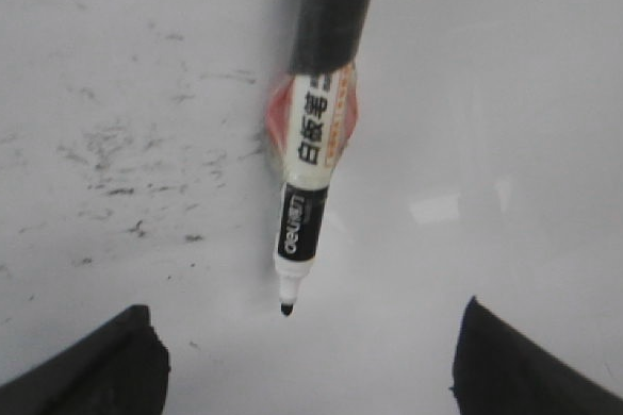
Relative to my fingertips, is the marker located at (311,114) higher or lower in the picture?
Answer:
higher
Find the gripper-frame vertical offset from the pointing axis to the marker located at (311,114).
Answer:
50 mm up
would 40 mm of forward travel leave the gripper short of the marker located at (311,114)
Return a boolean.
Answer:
true
